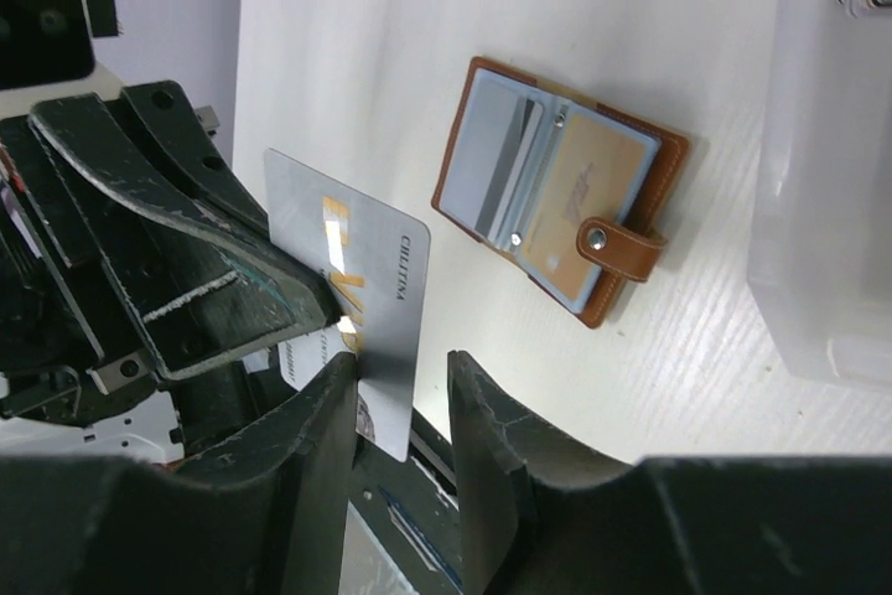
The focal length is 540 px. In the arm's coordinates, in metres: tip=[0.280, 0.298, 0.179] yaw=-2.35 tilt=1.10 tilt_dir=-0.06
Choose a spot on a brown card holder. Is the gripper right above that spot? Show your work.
Brown card holder: pixel (616, 265)
Going straight down, the gripper lands at: (400, 359)
Offset right in the picture ~ -0.022 m (measured in the arm's xy plane; from this camera angle, the point appears right of the landing spot)
Offset up in the picture ~ 0.016 m
Picture right, in the arm's axes = (cos(yaw), sin(yaw)) = (cos(-2.35), sin(-2.35)) = (-0.703, -0.711)
Picture up, in the arm's axes = (-sin(yaw), cos(yaw)) = (0.711, -0.703)
Move = offset right * picture right + offset up * picture up = -0.022 * (-0.703, -0.711) + 0.016 * (0.711, -0.703) = (0.027, 0.004) m
New position = tip + move = (0.280, 0.298) + (0.027, 0.004) = (0.307, 0.302) m
Length of the move = sqrt(0.027**2 + 0.004**2) = 0.027 m
Lined up (within 0.02 m)? 0.027 >= 0.02, so no
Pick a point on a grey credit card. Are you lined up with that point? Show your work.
Grey credit card: pixel (371, 289)
Going straight down, the gripper lands at: (400, 359)
Offset right in the picture ~ 0.008 m (measured in the arm's xy plane; from this camera angle, the point appears left of the landing spot)
Offset up in the picture ~ 0.022 m
Picture right, in the arm's axes = (cos(yaw), sin(yaw)) = (cos(-2.35), sin(-2.35)) = (-0.703, -0.711)
Picture up, in the arm's axes = (-sin(yaw), cos(yaw)) = (0.711, -0.703)
Move = offset right * picture right + offset up * picture up = 0.008 * (-0.703, -0.711) + 0.022 * (0.711, -0.703) = (0.010, -0.021) m
New position = tip + move = (0.280, 0.298) + (0.010, -0.021) = (0.290, 0.277) m
Length of the move = sqrt(0.010**2 + (-0.021)**2) = 0.023 m
Lined up (within 0.02 m)? 0.023 >= 0.02, so no
